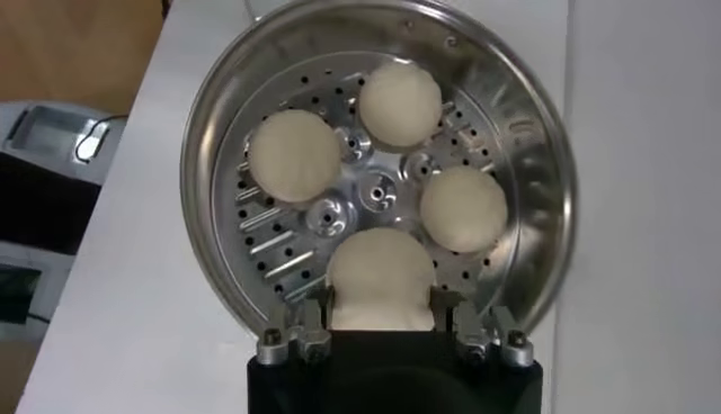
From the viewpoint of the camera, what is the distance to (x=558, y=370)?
0.479 meters

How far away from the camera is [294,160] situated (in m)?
0.288

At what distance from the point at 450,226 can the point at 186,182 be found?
0.201 meters

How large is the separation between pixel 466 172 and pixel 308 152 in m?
0.130

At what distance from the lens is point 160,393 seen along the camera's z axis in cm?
39.0

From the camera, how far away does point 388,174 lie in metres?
0.334

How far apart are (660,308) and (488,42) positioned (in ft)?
1.610

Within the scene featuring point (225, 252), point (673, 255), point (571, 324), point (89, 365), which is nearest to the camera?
point (225, 252)

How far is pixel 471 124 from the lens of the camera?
35.9 centimetres

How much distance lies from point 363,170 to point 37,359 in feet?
1.277

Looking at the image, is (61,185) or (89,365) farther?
(61,185)

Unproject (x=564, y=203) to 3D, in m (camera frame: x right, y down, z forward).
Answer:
(0.153, -0.004, 0.281)

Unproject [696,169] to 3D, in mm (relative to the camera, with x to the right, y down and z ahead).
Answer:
(529, -63, 582)

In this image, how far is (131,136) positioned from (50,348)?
247mm

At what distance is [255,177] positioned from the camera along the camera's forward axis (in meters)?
0.298

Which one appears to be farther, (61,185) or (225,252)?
(61,185)

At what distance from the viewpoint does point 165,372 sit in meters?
0.395

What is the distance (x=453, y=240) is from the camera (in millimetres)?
311

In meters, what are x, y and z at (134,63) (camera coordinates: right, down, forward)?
(-0.744, -0.469, 1.182)

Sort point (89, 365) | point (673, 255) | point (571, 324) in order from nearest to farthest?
point (89, 365) → point (571, 324) → point (673, 255)

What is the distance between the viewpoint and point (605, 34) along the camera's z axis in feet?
1.957

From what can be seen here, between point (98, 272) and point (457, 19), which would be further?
point (98, 272)

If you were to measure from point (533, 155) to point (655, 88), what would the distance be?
0.458m
